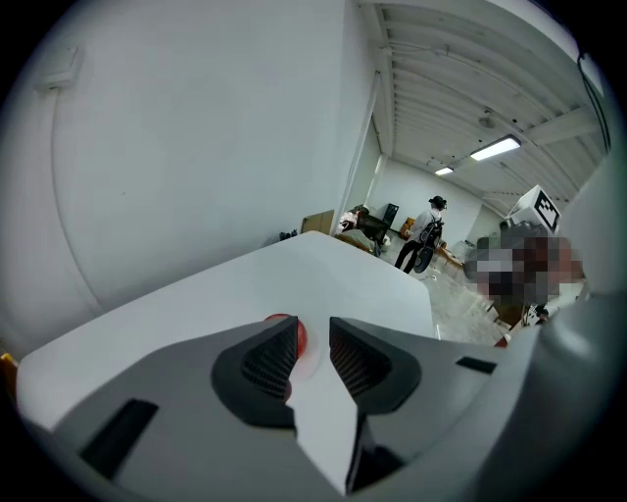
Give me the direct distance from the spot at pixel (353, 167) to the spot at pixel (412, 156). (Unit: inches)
173.4 in
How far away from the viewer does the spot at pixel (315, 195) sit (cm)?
102.1 cm
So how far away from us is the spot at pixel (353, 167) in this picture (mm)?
1458 mm
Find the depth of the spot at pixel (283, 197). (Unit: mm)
711 mm
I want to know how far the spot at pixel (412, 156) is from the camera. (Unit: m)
3.927 m
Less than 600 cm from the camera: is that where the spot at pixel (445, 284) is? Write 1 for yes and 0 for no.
1
